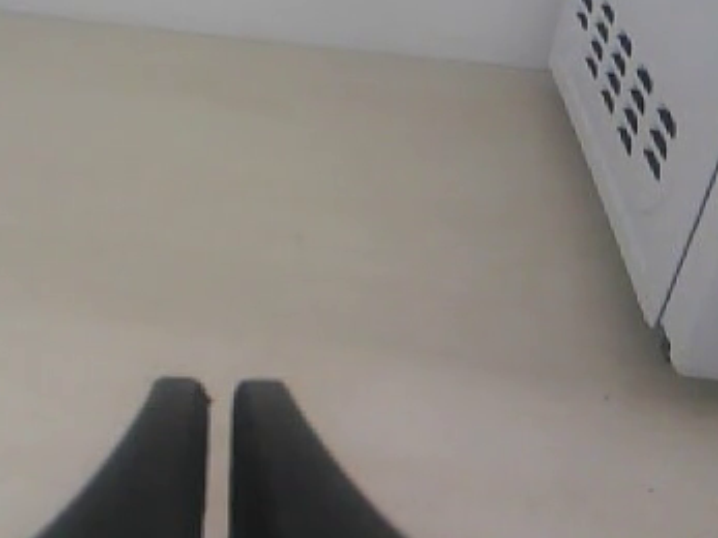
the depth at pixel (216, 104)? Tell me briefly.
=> Looks like 58.9 cm.
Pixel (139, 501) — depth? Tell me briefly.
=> 8.4 cm or so.
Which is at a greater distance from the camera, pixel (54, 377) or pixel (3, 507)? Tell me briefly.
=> Pixel (54, 377) is the more distant one.
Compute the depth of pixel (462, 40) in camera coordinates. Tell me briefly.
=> Maybe 65.8 cm.
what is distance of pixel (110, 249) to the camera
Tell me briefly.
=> It's roughly 45.7 cm from the lens.
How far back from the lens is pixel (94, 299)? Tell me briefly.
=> 42.6 cm or so.
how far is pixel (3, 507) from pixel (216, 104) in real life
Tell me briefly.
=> Around 31.5 cm, point to point.
